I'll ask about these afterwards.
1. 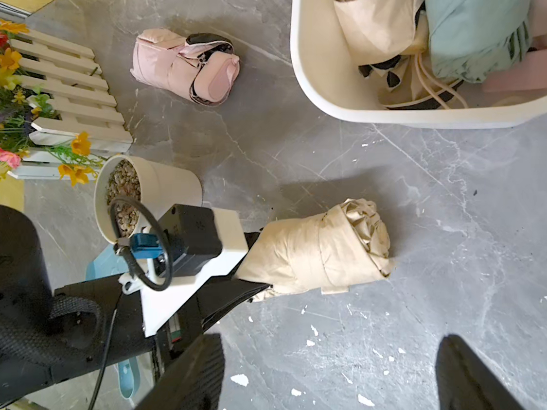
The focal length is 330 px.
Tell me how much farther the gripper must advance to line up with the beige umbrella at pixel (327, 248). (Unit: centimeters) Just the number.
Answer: 15.2
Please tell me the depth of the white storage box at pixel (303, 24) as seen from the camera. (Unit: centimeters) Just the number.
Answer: 20.3
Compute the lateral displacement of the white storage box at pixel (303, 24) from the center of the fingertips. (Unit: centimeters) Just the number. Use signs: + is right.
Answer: -1.4
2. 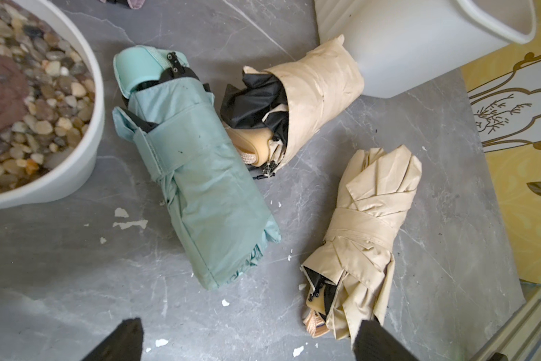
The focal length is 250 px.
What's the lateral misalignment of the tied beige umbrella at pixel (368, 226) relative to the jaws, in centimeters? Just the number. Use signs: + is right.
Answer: 11.0
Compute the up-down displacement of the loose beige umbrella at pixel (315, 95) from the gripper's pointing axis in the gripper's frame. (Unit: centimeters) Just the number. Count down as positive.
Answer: -6.4
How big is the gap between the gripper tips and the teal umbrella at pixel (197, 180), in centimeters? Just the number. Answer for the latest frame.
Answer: 9.7
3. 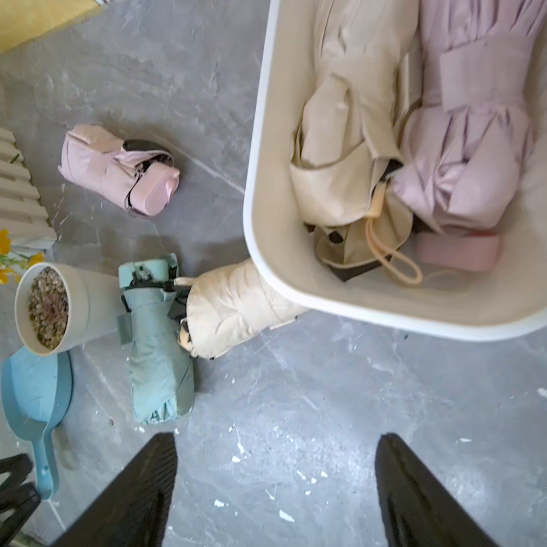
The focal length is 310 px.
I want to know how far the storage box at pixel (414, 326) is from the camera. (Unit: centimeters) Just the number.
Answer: 14.4
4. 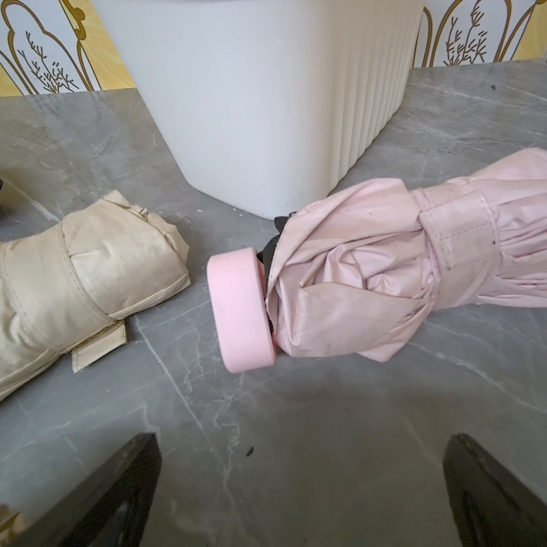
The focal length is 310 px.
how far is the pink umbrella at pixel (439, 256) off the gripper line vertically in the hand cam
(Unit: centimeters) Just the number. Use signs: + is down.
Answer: -3.3
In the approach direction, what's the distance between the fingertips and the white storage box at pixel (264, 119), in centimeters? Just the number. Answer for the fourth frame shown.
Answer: 12.0
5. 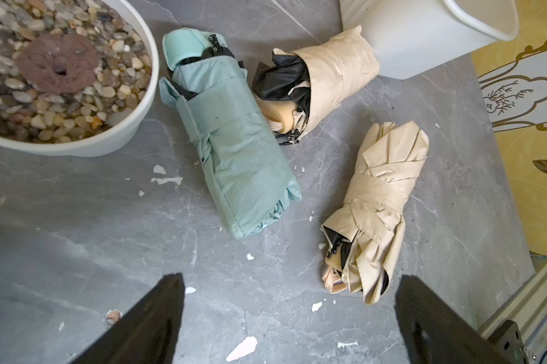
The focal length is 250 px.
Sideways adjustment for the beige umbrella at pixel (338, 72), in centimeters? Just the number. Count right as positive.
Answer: 5.2
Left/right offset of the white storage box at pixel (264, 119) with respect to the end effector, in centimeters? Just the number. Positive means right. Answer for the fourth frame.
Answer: -1.8
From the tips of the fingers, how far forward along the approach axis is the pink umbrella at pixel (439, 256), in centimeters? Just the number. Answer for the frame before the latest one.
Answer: 6.5
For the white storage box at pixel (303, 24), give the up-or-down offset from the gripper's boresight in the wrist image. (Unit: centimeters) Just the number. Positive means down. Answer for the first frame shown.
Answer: -7.1
